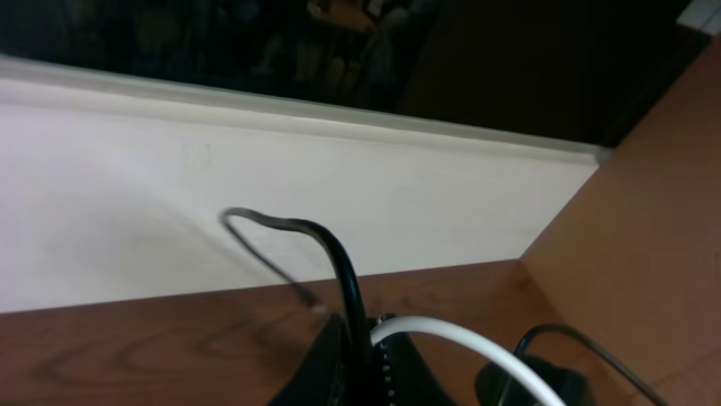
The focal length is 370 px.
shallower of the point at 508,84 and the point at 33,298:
The point at 33,298
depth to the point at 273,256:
670mm
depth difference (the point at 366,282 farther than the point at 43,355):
314mm
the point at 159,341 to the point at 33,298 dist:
185mm
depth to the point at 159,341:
578mm
